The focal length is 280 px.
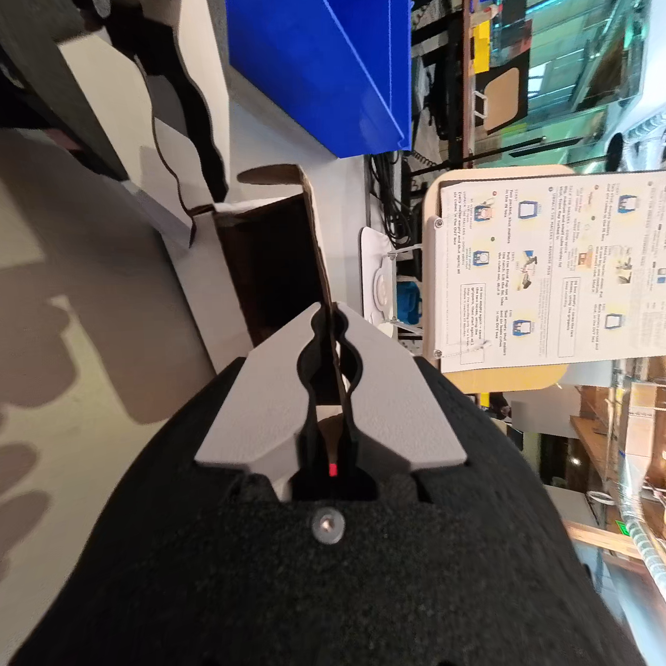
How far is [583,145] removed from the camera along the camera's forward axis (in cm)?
481.8

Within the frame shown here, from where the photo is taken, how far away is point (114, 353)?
0.17m

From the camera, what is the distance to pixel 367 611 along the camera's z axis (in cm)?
4.0

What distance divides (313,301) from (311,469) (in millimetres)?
196

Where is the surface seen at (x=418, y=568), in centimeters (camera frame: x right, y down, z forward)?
(1.4, 3.7, 4.5)

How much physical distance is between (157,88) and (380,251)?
46.5cm

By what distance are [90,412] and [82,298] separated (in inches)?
2.58

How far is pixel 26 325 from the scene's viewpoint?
0.454 ft

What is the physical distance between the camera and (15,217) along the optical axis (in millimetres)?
134

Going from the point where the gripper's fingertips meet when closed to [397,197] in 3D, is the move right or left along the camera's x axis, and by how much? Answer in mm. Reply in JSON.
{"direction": "right", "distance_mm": 140}

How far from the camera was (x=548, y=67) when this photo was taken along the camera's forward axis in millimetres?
4718

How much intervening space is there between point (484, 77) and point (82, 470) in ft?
10.71

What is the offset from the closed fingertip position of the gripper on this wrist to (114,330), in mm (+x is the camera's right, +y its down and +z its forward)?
(-133, 13, 19)

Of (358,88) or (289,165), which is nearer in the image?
(289,165)

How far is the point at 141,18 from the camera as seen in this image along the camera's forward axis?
112 mm

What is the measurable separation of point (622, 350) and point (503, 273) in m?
0.25

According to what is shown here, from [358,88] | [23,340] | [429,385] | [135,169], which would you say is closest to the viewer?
[429,385]

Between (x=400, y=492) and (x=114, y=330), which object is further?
(x=114, y=330)

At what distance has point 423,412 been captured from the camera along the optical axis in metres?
0.07

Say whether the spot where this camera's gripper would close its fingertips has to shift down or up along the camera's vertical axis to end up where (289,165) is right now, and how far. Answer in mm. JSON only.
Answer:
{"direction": "up", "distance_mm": 59}

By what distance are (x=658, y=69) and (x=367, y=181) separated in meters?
5.58

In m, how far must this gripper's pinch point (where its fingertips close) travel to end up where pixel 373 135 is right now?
0.30

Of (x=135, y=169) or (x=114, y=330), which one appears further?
(x=114, y=330)

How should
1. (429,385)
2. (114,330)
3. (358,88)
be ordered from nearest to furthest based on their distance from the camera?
(429,385) → (114,330) → (358,88)

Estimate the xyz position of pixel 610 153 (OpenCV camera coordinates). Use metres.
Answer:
(2.826, -1.833, 2.847)

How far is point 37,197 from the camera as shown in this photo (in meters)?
0.14

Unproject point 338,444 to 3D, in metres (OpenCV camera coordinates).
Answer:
(0.006, 0.143, 0.357)
